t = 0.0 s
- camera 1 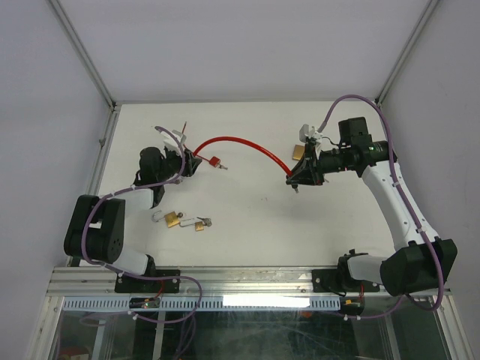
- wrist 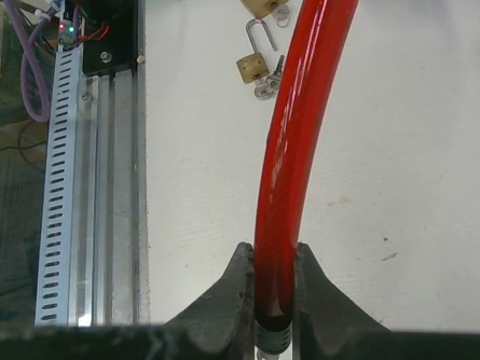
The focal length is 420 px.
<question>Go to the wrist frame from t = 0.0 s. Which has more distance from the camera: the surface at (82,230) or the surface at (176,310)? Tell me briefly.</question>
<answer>Farther: the surface at (82,230)</answer>
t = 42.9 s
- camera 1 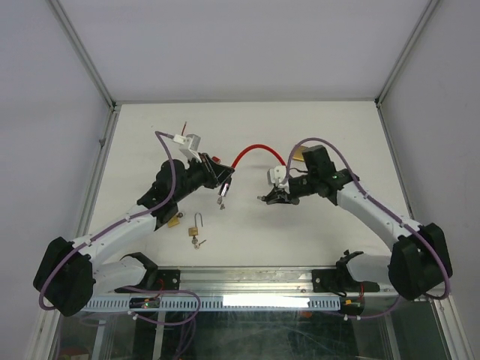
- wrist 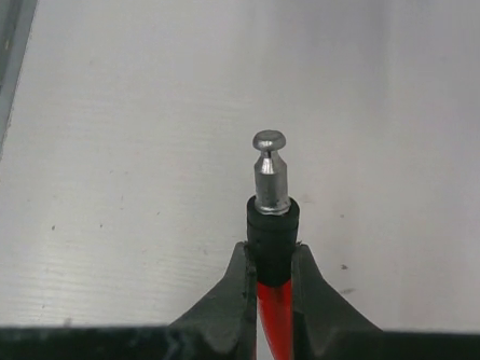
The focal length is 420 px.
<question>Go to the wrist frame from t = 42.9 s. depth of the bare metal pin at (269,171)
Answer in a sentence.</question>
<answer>Its depth is about 12.2cm.</answer>
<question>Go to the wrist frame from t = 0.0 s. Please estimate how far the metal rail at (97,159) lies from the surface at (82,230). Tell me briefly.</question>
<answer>Estimated: 8.4cm.</answer>
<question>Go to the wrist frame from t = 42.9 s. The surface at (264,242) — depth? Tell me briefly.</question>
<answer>Maybe 12.9cm.</answer>
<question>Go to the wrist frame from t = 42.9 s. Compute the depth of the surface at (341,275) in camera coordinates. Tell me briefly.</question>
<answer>Somewhere near 27.7cm.</answer>
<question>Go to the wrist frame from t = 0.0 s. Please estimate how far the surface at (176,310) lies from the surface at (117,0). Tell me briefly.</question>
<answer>Somewhere around 38.3cm.</answer>
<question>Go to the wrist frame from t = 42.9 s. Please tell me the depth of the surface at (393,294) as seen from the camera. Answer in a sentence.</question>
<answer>It's about 27.5cm away.</answer>
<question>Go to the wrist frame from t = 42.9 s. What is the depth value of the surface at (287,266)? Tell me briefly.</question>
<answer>13.1cm from the camera.</answer>
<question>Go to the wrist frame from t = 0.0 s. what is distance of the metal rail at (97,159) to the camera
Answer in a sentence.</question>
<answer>The camera is 49.6cm from the metal rail at (97,159).</answer>
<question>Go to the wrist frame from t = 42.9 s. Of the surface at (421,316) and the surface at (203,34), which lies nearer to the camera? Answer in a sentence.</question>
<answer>It's the surface at (421,316).</answer>
